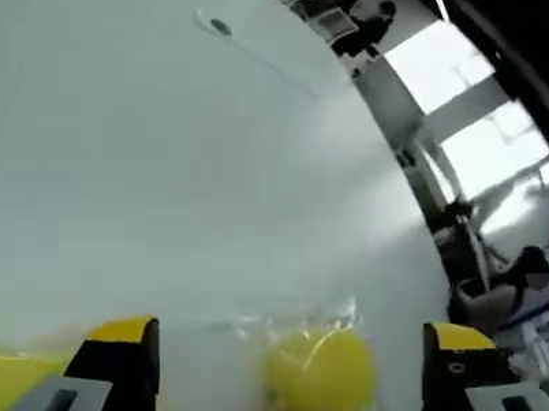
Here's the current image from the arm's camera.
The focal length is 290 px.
Q1. Is the spot at 156,34 farther from the camera than the spot at 247,71, or is it the other way around? Use a full sentence.
A1. Of the spot at 156,34 and the spot at 247,71, the more remote from the camera is the spot at 247,71.

Q2. By how much does the camera's distance to the spot at 389,307 exceed its distance to the spot at 115,85? No need to be exact. Use a full sentence.
A2. The additional distance from the camera to the spot at 389,307, beyond the spot at 115,85, is 0.16 m.

Q3. What depth does the camera see the spot at 198,27 at? No need to be exact. Use a full sentence.
A3. From where the picture was taken, the spot at 198,27 is about 0.33 m away.

Q4. The spot at 399,6 is how far from the camera? No need to be exact. Use a full sentence.
A4. From the viewpoint of this photo, the spot at 399,6 is 4.65 m away.

Q5. Please verify whether the lens is less than 0.7 m from the spot at 302,156. Yes or no?
A5. Yes.

Q6. Give the 3D distance separating the spot at 389,307 and the spot at 399,6. No need to be exact. Use a full sentence.
A6. Taking depth into account, the spot at 389,307 and the spot at 399,6 are 6.60 m apart.

Q7. What is the distance between the spot at 302,156 and the spot at 247,71, measured point to point? No need to be exact. Use a full sentence.
A7. A straight line from the spot at 302,156 to the spot at 247,71 would be 0.14 m long.

